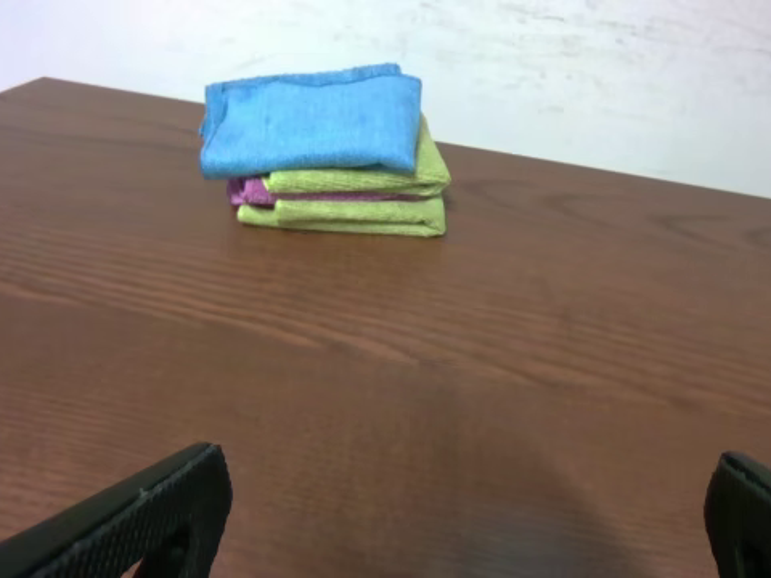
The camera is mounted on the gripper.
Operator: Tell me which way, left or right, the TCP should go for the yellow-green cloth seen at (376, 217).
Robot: Left
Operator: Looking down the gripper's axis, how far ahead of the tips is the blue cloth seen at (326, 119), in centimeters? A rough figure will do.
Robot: 35 cm
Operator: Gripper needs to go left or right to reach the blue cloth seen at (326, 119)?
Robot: Left
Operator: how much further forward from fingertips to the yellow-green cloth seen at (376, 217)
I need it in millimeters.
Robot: 339 mm
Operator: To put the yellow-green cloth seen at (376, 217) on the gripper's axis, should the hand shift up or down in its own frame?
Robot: Down
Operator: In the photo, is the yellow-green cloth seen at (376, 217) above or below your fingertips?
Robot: Above
